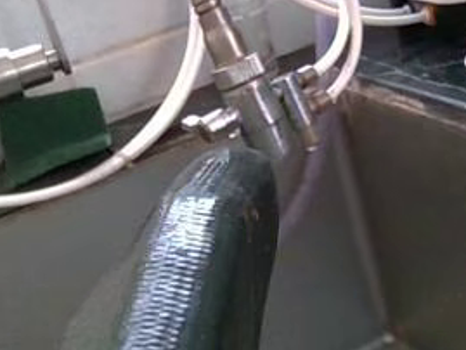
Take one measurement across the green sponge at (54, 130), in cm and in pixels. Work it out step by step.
Actual span ≈ 6.2 cm
Endpoints: (1, 148), (102, 116)
Span in the image = √((102 − 1)² + (148 − 116)²) = 106 px
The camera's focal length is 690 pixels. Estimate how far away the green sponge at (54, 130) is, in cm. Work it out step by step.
Depth = focal length × actual span / span in the image = 690 × 6.2 / 106 = 40.4 cm
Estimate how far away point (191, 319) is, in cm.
6.0
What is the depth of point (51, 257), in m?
0.406
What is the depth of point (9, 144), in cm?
41.4
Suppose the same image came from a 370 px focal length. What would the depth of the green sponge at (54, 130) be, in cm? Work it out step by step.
Depth = focal length × actual span / span in the image = 370 × 6.2 / 106 = 21.6 cm
